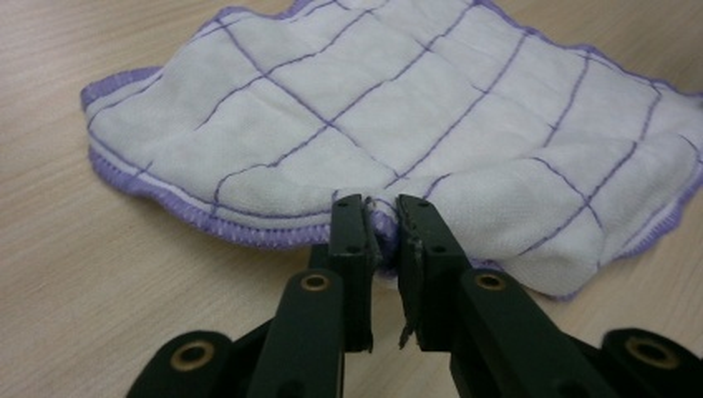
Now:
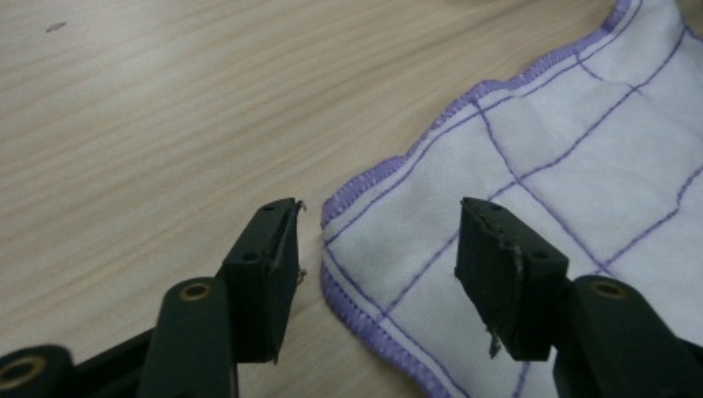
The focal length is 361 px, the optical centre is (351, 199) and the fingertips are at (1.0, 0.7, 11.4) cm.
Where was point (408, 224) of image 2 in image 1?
[165, 109]
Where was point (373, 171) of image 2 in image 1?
[130, 73]
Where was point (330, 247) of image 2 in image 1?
[91, 128]
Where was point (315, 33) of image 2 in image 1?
out of view
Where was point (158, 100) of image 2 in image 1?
out of view
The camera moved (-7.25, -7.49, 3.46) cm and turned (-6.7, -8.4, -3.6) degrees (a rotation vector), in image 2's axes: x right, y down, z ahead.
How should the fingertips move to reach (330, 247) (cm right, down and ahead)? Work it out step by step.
In image 1: (91, 128)
Lens distortion: small
Without the rotation = (91, 128) rotated by (6.7, 8.4, 3.6) degrees = (163, 77)
Disparity in y = 77 - 247 = -170 px
Pixels from centre = 77 - 199 = -122 px
Depth = (focal length × move down - pixels from centre × move ahead) / disparity = (361 × (-7.49) - (-122) × 3.46) / (-170) = (-2703.89 - (-422.12)) / (-170) = -2281.77 / (-170) = 13.4 cm
Right of the camera = (x - centre x) × depth / focal length = (330 - 351) × 13.4 / 361 = -0.8 cm
Down from the camera = (y - centre y) × depth / focal length = (247 - 199) × 13.4 / 361 = 1.8 cm
From the fingertips = (right, down, depth) - fingertips = (-0.8, 1.8, 13.4) - (1.0, 0.7, 11.4) = (-1.8, 1.1, 2.0) cm
Between the fingers? no
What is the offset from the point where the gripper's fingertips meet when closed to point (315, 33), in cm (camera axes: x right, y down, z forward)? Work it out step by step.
In image 1: out of view, so can't triangulate
Estimated depth ≈ 17.4 cm
Right of the camera = (x - centre x) × depth / focal length = (315 - 351) × 17.4 / 361 = -1.7 cm
Down from the camera = (y - centre y) × depth / focal length = (33 - 199) × 17.4 / 361 = -8.0 cm
From the fingertips = (right, down, depth) - fingertips = (-1.7, -8.0, 17.4) - (1.0, 0.7, 11.4) = (-2.7, -8.7, 6.0) cm
Between the fingers? no
